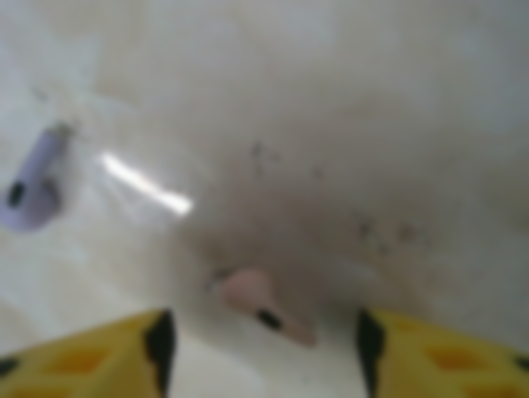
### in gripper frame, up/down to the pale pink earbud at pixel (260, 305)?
up: 0.009 m

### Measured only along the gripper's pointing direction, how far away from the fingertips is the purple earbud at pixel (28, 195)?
0.015 m

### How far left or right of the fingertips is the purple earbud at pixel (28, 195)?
left: 0.068 m

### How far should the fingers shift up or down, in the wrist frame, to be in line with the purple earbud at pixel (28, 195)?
up: 0.034 m

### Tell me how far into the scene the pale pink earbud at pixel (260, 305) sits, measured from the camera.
0.088 m

